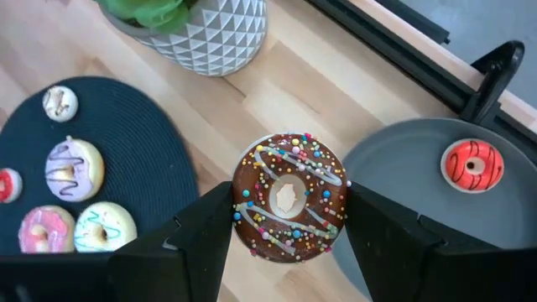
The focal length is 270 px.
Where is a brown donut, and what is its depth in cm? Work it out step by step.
Location: (289, 164)
Edges: (290, 135), (292, 262)
Size in the image = √((292 - 290)² + (262 - 135)²) = 127 px
Real size ≈ 4.6 cm
Depth = focal length × real size / size in the image = 270 × 4.6 / 127 = 9.8 cm
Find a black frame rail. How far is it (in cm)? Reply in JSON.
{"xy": [474, 104], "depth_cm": 24.5}
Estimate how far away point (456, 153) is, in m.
0.25
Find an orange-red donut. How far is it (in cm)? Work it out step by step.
Location: (472, 160)
Edges: (472, 139), (472, 192)
Size in the image = 192 - 139 = 53 px
Real size ≈ 4.9 cm
Depth = focal length × real size / size in the image = 270 × 4.9 / 53 = 25.0 cm
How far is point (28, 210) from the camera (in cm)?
41.0
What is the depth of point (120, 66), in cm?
37.9
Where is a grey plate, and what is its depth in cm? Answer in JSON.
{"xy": [392, 163], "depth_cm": 28.1}
